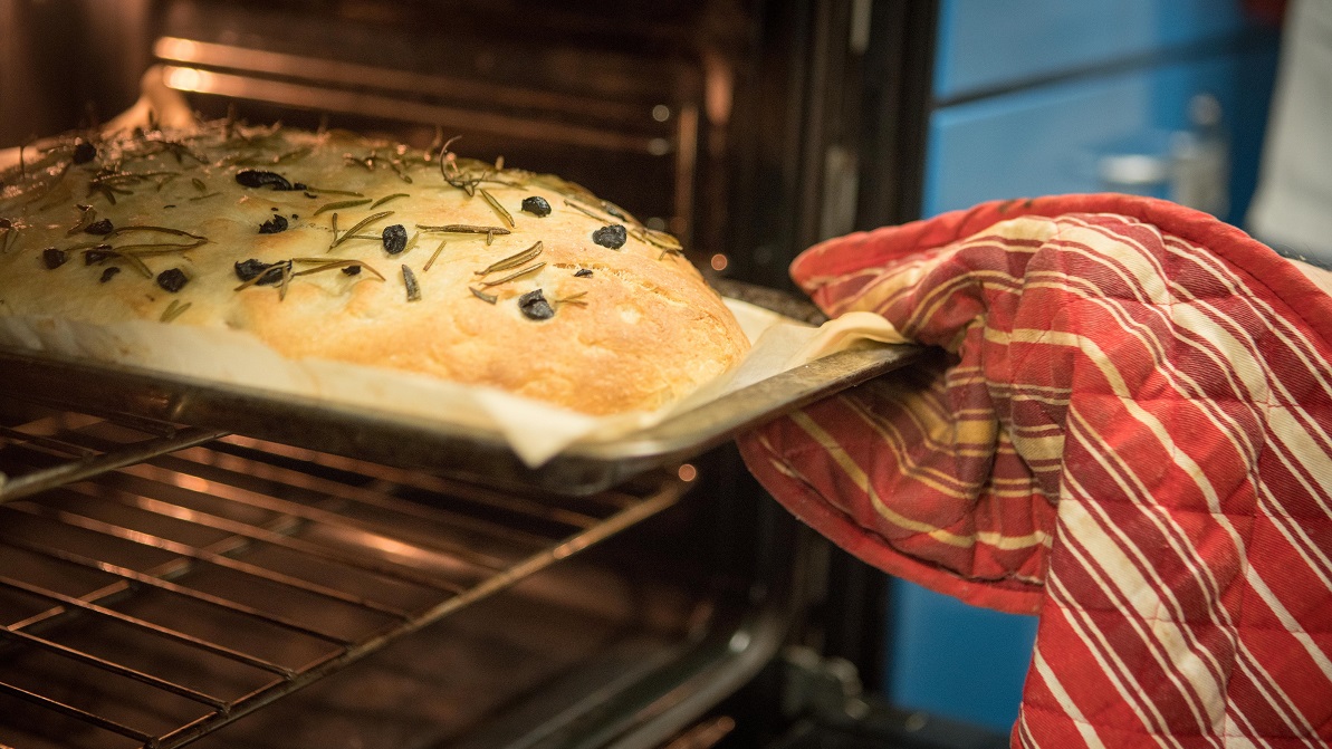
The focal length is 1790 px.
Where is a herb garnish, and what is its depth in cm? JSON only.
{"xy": [468, 229], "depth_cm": 54.4}
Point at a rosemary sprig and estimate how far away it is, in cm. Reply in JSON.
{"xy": [153, 229], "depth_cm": 54.7}
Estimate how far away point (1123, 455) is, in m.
0.505
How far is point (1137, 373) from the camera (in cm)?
51.1
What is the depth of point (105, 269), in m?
0.533
